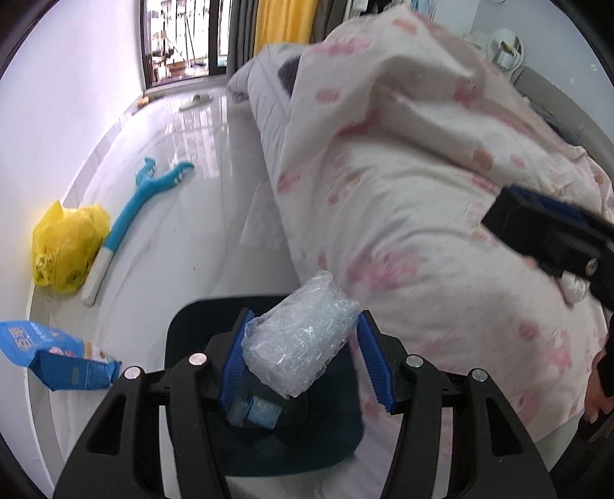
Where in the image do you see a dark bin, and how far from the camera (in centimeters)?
(338, 438), 23.7 centimeters

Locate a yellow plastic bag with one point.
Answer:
(65, 245)

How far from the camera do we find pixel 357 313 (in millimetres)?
123

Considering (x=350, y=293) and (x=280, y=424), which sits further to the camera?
(x=280, y=424)

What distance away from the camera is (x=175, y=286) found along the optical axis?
55.6 centimetres

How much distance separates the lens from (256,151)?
0.91m

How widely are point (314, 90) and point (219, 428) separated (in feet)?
1.93

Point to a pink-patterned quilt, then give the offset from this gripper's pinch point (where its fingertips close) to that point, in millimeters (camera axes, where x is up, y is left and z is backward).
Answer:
(422, 191), offset (92, -108, -63)

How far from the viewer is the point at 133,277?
54.5cm

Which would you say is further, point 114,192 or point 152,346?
point 114,192

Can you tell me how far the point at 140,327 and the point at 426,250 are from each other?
632 millimetres

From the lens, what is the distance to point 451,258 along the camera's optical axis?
15.8cm

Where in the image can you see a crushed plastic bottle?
(255, 413)

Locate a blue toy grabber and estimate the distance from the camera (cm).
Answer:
(134, 207), 64.6 cm

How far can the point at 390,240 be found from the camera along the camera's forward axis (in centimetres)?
19.1

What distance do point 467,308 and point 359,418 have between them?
179mm

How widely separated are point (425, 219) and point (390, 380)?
0.495 ft

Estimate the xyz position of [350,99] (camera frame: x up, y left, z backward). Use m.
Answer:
(0.155, -0.046, -0.197)

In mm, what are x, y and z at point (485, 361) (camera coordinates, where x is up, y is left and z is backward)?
(-73, -123, -114)

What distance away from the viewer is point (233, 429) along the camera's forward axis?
1.231ft

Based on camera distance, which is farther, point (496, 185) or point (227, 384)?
point (496, 185)

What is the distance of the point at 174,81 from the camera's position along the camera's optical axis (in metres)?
1.40

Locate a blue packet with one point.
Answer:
[57,361]
